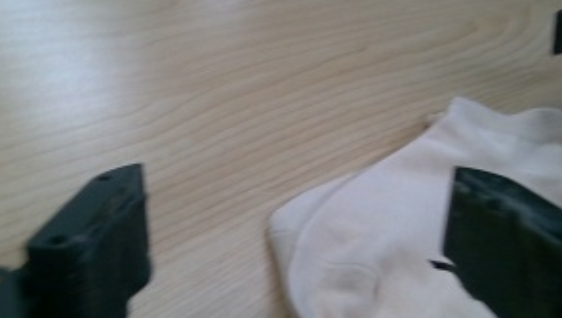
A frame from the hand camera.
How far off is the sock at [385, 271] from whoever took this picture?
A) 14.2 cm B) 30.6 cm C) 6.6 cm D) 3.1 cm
A
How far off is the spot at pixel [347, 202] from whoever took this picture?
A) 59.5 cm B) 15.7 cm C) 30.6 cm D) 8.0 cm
B
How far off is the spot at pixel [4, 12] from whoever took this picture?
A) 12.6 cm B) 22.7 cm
B
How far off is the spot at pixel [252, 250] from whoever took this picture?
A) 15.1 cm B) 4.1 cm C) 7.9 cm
A
